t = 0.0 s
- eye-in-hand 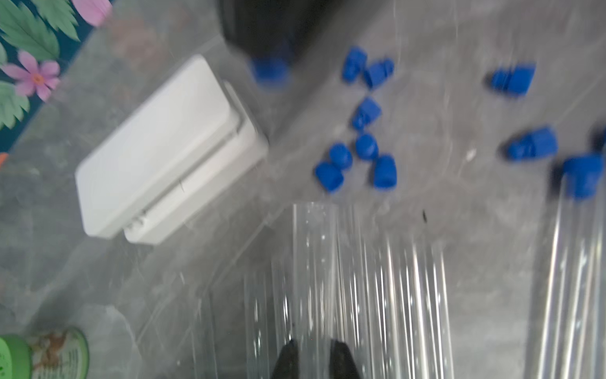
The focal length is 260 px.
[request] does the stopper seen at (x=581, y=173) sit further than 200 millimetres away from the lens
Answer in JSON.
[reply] {"answer": false}
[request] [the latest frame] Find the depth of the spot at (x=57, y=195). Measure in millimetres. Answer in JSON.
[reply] {"answer_mm": 333}
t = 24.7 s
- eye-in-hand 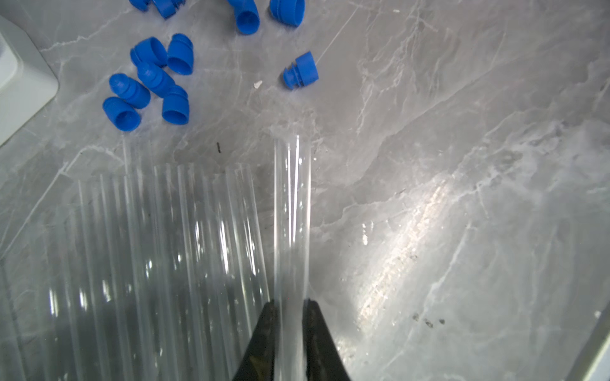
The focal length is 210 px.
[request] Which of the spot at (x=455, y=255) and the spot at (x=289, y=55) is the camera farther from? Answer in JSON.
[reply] {"answer": "spot at (x=289, y=55)"}
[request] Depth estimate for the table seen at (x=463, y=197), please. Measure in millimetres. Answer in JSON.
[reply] {"answer_mm": 125}
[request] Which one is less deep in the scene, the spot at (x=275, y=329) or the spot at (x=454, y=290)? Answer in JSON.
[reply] {"answer": "spot at (x=275, y=329)"}
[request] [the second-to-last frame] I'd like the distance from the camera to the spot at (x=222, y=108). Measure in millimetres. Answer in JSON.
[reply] {"answer_mm": 186}
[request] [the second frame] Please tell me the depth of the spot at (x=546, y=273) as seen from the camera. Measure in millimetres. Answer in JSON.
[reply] {"answer_mm": 118}
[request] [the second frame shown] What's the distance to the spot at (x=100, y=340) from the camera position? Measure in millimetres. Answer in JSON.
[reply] {"answer_mm": 137}
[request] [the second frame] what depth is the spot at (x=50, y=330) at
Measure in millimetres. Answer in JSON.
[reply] {"answer_mm": 141}
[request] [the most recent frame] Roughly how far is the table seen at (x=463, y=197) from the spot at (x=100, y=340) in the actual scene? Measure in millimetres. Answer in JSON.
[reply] {"answer_mm": 240}
